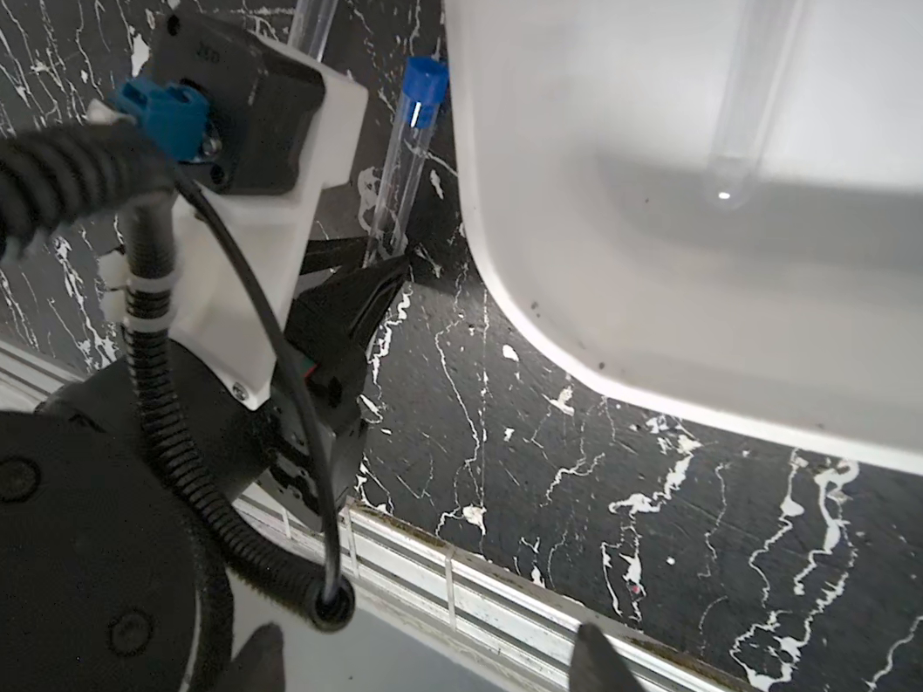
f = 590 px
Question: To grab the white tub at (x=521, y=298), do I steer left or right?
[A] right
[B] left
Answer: A

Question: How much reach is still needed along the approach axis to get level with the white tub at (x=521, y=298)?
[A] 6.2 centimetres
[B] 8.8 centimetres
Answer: B

